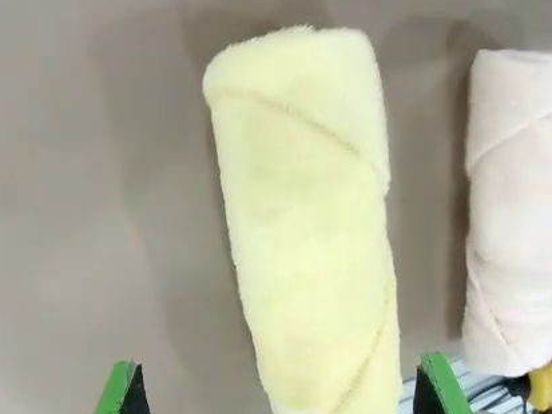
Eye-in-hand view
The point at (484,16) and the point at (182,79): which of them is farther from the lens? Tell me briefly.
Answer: The point at (484,16) is deeper.
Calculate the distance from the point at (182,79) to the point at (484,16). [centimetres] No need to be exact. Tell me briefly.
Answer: About 20 cm apart.
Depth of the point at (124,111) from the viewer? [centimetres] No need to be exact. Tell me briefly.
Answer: Estimated at 23 cm.
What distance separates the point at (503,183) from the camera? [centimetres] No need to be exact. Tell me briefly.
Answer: 26 cm from the camera.
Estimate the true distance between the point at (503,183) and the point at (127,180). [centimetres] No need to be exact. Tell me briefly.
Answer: My estimate is 21 cm.
